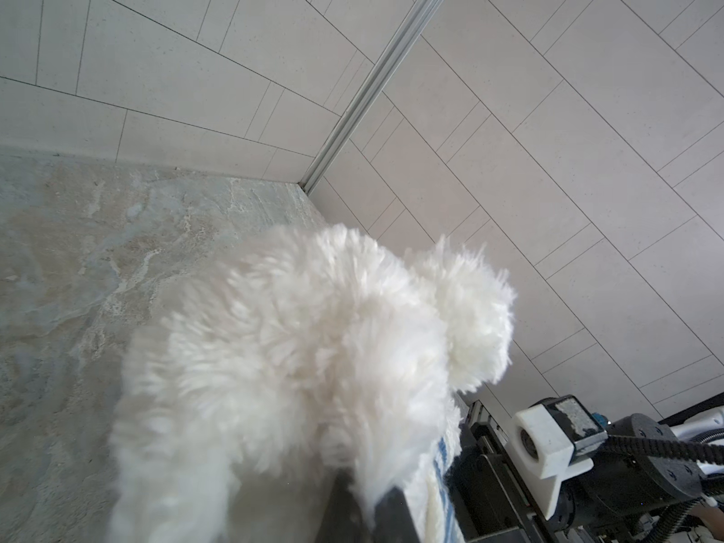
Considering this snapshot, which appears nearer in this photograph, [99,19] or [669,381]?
[99,19]

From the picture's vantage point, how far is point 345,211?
34.18 inches

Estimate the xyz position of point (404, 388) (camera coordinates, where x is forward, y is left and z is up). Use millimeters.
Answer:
(77, -11, -29)

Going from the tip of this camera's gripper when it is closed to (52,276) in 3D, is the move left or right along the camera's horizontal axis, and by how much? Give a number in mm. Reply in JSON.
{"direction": "left", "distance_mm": 332}

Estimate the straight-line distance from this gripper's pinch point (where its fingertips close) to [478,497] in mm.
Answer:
210

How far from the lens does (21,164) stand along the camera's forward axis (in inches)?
15.21

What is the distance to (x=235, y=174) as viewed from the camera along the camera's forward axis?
70.7 centimetres

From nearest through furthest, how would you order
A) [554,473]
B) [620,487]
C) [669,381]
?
[554,473] < [620,487] < [669,381]

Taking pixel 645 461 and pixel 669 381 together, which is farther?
pixel 669 381

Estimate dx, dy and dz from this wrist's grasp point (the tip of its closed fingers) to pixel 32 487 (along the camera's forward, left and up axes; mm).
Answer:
(137, 256, -100)

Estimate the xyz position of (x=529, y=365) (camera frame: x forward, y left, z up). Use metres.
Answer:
(0.706, -0.399, -0.211)

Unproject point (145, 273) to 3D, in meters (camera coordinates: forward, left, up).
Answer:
(0.400, 0.282, -0.003)

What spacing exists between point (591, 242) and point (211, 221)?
2.422 ft

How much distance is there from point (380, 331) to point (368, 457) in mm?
28

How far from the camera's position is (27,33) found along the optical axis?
1.148ft

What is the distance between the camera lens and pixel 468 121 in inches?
27.28

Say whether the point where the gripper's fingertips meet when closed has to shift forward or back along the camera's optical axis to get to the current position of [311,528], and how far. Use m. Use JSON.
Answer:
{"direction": "back", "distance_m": 0.019}

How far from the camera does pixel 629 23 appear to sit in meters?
0.552

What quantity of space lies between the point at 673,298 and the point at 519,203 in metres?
0.329

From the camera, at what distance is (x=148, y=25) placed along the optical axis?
0.414 metres

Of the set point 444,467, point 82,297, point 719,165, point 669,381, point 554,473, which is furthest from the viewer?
point 669,381

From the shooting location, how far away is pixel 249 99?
0.590 m

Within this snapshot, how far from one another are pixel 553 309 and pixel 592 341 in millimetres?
97

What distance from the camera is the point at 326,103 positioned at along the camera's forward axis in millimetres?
731

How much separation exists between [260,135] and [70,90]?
12.17 inches

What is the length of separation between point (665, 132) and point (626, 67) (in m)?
0.130
